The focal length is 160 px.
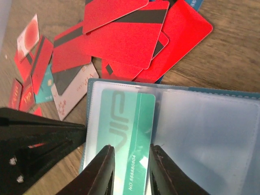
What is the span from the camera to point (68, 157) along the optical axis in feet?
0.624

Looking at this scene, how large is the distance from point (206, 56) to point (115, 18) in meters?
0.094

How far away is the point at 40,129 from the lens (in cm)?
13.2

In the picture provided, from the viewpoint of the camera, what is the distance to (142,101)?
11.5 centimetres

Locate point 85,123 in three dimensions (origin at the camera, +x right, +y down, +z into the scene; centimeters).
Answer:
(-4.9, 2.8, 17.4)

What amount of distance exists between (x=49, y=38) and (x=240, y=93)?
0.252m

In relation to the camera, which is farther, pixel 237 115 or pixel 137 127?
pixel 137 127

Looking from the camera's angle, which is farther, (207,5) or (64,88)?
(64,88)

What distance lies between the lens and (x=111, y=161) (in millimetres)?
84

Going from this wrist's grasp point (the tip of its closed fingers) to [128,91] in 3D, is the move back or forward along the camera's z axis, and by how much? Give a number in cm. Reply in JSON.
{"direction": "forward", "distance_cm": 2.9}

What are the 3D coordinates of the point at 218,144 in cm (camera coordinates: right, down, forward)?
(4.8, 2.5, 8.5)

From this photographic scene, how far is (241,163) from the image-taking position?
0.079m

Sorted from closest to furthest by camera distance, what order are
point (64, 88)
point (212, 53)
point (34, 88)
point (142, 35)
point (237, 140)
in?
point (237, 140) → point (212, 53) → point (142, 35) → point (64, 88) → point (34, 88)

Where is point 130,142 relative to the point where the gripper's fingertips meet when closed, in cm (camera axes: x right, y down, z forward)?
(-0.1, -0.1, 2.2)

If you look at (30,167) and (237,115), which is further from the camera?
(30,167)

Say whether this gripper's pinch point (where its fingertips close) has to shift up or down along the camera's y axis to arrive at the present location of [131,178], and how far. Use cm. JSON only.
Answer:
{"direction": "down", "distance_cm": 2.5}

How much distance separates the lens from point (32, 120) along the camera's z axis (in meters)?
0.137

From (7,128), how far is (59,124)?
0.130 feet

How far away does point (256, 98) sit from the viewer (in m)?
0.082

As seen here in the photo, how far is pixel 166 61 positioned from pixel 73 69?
4.74 inches

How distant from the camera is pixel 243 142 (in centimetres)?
7.8

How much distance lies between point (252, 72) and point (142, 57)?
0.241 ft

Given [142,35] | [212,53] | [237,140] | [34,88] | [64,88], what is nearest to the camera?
[237,140]

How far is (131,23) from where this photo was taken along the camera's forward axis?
13.9 cm

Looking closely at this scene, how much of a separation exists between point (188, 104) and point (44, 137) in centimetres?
11.5

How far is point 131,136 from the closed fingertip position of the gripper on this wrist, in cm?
2.3

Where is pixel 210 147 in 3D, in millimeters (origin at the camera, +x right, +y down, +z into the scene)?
(45, 28, 87)
